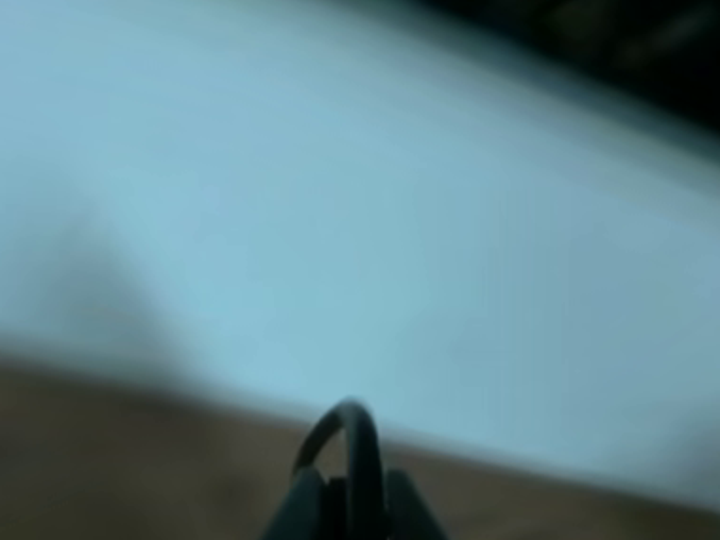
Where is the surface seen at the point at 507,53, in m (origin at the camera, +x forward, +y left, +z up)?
(0.420, -0.100, 0.147)

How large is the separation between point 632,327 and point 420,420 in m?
0.221

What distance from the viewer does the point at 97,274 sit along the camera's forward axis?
491mm

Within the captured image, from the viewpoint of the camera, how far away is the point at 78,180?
436 mm

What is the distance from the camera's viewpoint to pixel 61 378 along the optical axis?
0.559 metres

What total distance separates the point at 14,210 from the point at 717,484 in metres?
0.790

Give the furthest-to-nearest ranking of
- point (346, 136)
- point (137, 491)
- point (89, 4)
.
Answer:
point (137, 491) → point (346, 136) → point (89, 4)

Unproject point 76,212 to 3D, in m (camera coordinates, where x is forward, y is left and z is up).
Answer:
(0.454, 0.211, 0.043)

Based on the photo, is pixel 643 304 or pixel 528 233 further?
pixel 643 304

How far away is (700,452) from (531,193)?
1.392 ft

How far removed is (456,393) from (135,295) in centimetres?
31.1

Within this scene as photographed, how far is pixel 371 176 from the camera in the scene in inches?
17.33

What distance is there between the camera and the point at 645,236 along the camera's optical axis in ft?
1.577

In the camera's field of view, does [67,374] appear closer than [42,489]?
No

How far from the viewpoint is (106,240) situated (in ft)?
1.544

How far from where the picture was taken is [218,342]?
54.3 centimetres

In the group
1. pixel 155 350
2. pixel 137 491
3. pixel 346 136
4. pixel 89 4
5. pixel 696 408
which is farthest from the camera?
pixel 696 408

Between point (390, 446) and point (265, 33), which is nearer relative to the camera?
point (265, 33)

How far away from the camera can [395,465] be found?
2.098 feet

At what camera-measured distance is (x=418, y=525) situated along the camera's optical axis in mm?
72

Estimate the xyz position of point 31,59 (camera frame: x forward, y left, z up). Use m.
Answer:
(0.381, 0.205, 0.131)

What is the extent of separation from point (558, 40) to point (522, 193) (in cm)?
10.6

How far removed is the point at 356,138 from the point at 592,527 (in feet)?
1.743
